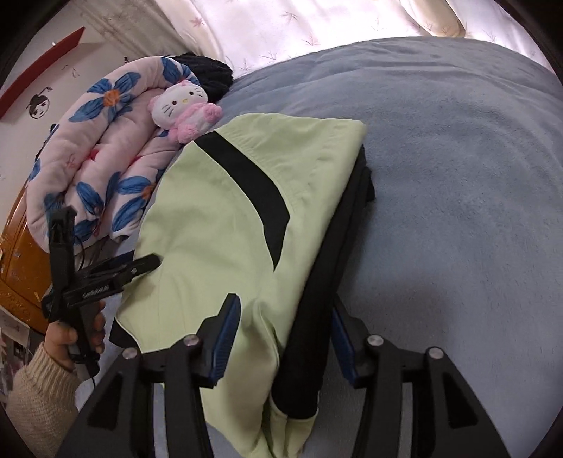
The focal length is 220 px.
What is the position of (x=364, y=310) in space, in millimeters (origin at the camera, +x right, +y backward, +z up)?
(62, -150, -52)

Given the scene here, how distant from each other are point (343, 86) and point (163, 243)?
0.46 m

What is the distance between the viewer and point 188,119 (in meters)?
0.48

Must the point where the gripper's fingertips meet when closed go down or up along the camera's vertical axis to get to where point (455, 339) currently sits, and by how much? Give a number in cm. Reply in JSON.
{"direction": "down", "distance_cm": 3.0}

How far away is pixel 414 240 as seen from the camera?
0.16 m

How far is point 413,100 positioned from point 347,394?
16.24 inches

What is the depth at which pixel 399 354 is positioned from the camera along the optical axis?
6.5 cm

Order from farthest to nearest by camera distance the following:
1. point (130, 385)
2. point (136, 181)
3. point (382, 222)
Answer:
point (136, 181)
point (382, 222)
point (130, 385)

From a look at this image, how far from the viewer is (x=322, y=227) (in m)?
0.12

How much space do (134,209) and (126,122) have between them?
0.857ft

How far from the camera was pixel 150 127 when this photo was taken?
48.2 centimetres

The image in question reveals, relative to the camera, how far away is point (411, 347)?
116 millimetres

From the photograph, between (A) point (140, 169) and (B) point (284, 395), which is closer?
(B) point (284, 395)

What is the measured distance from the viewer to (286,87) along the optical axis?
484 mm

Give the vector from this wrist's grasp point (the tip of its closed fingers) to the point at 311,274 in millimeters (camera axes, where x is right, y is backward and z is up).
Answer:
(15, 13, 19)

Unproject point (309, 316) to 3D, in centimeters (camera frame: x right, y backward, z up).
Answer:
(1.4, -10.9, -3.9)

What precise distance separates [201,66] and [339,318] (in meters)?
0.98

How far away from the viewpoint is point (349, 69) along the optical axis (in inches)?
16.17

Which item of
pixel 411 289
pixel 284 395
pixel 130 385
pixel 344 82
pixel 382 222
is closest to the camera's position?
pixel 130 385

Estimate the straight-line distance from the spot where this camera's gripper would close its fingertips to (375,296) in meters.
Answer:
0.07

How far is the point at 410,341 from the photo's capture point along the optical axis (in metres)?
0.12

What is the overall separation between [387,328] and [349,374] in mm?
82

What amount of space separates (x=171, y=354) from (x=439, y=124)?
1.210 ft

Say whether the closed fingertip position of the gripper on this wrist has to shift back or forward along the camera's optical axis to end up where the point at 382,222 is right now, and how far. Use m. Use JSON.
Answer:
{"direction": "forward", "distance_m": 0.054}

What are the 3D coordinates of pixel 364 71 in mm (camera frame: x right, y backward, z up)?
(199, -374, 416)

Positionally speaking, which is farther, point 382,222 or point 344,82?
point 344,82

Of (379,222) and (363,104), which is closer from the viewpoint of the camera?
(379,222)
